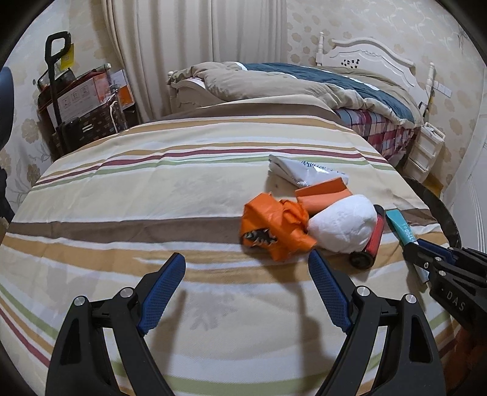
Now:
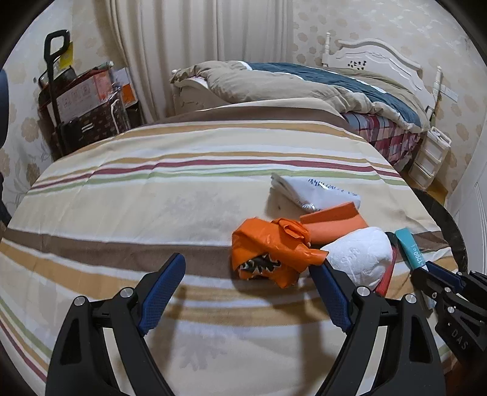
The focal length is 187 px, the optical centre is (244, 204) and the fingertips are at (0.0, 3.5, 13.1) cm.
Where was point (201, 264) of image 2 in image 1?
[210, 233]
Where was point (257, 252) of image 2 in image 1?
[259, 226]
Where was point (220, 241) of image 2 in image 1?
[226, 213]
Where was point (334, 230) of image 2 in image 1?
[325, 201]
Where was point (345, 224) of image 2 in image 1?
[334, 196]
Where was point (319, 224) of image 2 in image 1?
[311, 197]
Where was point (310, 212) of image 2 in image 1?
[304, 187]
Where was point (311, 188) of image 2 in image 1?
[304, 168]
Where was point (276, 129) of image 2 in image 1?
[272, 123]
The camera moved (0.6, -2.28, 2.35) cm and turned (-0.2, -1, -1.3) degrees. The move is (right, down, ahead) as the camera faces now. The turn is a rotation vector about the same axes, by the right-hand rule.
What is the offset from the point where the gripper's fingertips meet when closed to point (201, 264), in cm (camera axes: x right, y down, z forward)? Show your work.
Match in image 1: (210, 233)
Lens distortion: too large to triangulate
Depth ≈ 13.7 cm
Right of the camera ≈ -3.3 cm
Down from the camera ≈ 4.6 cm
From the fingertips = (right, down, depth) - fingertips = (-3.3, 4.6, 13.7) - (0.0, 3.5, 13.1) = (-3.3, 1.1, 0.6) cm
Between the fingers? maybe
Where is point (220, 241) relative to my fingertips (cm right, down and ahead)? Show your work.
Match in image 1: (226, 213)
Lens distortion: small
Corrected for the turn = (226, 213) rotated by (0.2, 1, 1.3) degrees = (229, 212)
Parallax in y = 212 - 241 = -29 px
Pixels from centre = 212 - 204 = 8 px
Depth = (focal length * move down - pixels from centre * move ahead) / parallax = (187 * (-2.28) - 8 * 2.35) / (-29) = (-426.36 - 18.8) / (-29) = -445.16 / (-29) = 15.4 cm
Right of the camera = (x - centre x) * depth / focal length = (220 - 244) * 15.4 / 187 = -2.0 cm
Down from the camera = (y - centre y) * depth / focal length = (241 - 204) * 15.4 / 187 = 3.0 cm
From the fingertips = (right, down, depth) - fingertips = (-2.0, 3.0, 15.4) - (0.0, 3.5, 13.1) = (-2.0, -0.5, 2.3) cm
Between the fingers? no
